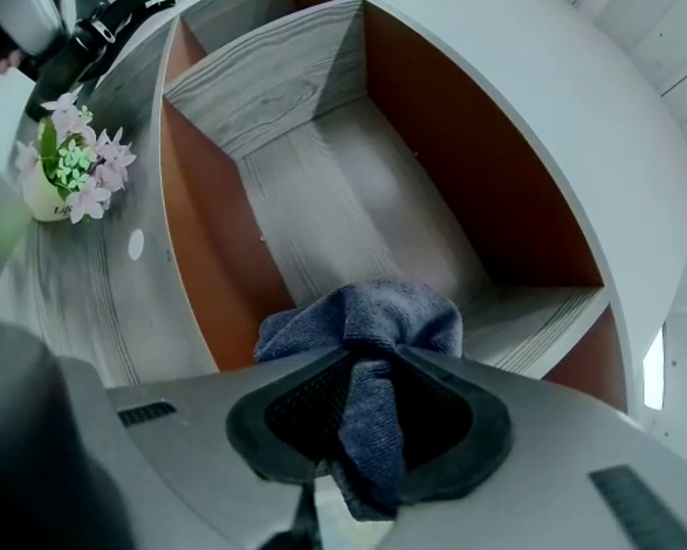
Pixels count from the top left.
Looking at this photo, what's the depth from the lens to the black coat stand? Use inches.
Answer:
No black coat stand visible.
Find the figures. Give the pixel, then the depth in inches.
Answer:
Can't see any figures.
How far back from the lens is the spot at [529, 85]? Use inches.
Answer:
6.9
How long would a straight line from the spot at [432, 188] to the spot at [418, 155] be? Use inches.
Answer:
1.7
